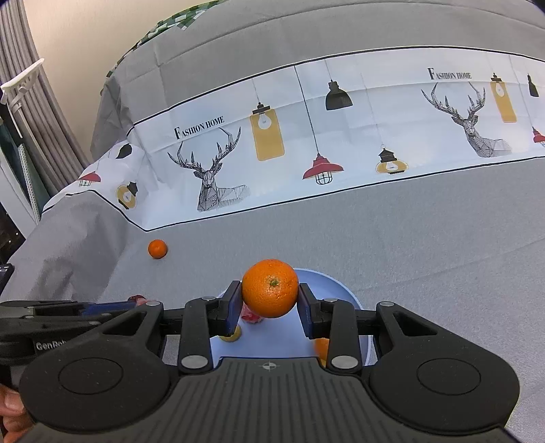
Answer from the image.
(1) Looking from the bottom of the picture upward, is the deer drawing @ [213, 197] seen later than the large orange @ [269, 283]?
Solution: yes
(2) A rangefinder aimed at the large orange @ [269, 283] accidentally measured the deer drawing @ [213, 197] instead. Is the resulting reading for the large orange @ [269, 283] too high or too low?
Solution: too high
